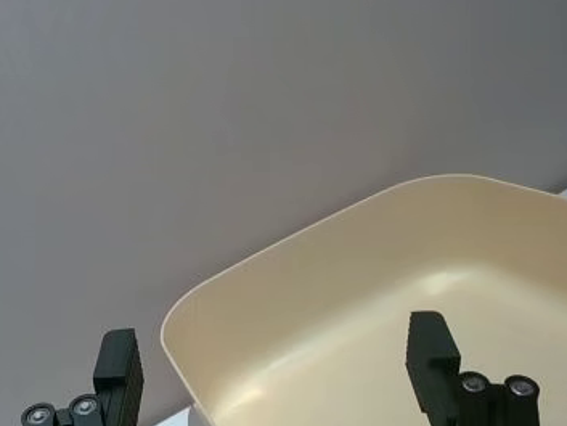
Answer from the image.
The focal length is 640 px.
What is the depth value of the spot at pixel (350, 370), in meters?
0.408
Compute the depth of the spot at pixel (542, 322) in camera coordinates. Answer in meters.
0.401
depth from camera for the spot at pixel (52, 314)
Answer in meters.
0.355
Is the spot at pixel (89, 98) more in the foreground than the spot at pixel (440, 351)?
No
